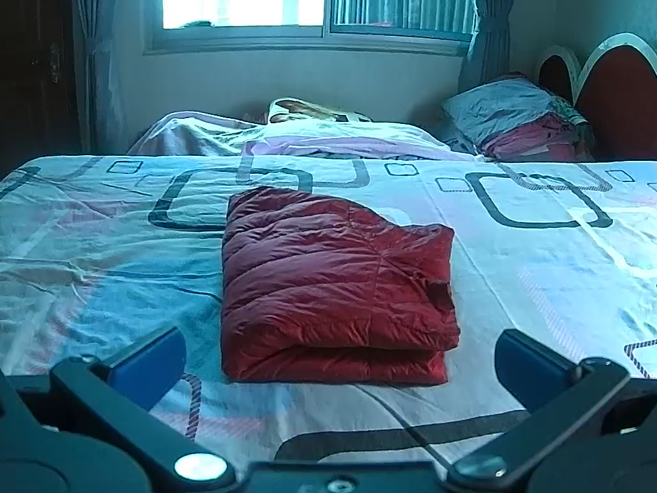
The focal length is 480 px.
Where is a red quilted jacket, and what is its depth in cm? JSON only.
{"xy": [333, 292], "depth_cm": 24.9}
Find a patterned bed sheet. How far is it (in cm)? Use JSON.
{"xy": [82, 255], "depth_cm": 32.6}
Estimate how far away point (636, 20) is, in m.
1.574
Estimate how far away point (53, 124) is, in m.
1.985
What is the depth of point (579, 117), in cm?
175.9
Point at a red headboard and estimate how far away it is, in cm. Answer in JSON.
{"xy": [624, 91], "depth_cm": 160.9}
